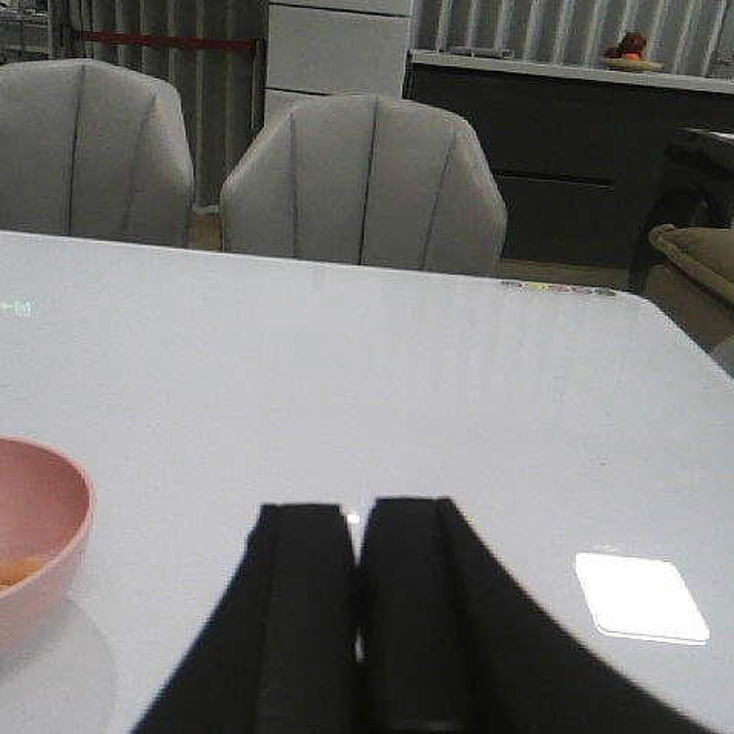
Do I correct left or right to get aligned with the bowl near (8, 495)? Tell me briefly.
For alignment with the bowl near (8, 495), the direction of travel is left.
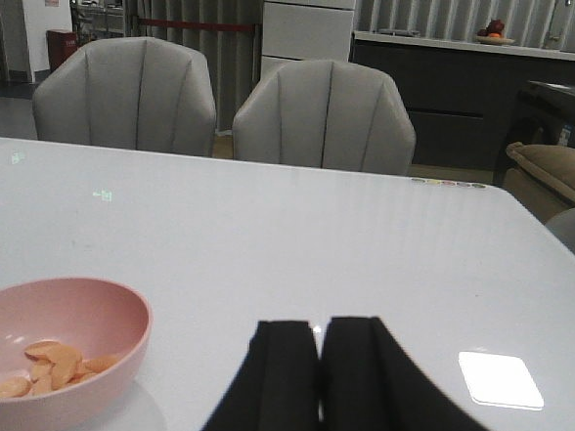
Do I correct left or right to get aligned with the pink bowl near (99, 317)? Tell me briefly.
For alignment with the pink bowl near (99, 317), the direction of travel is left.
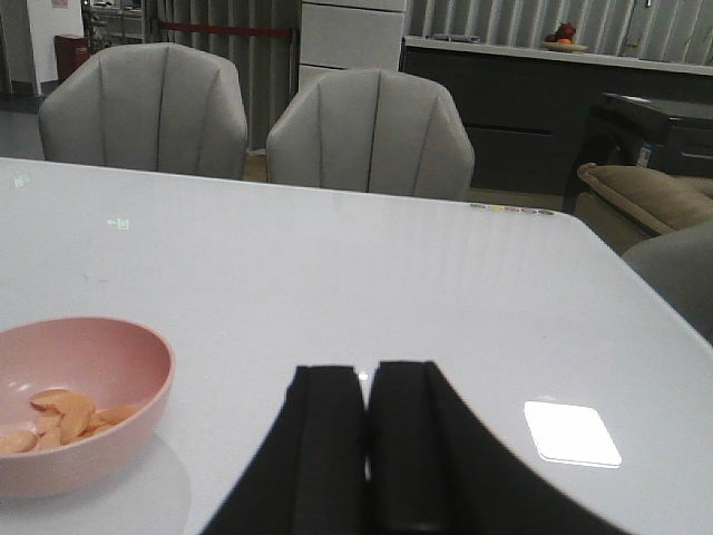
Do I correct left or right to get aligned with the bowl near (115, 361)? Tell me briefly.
For alignment with the bowl near (115, 361), the direction of travel is left.
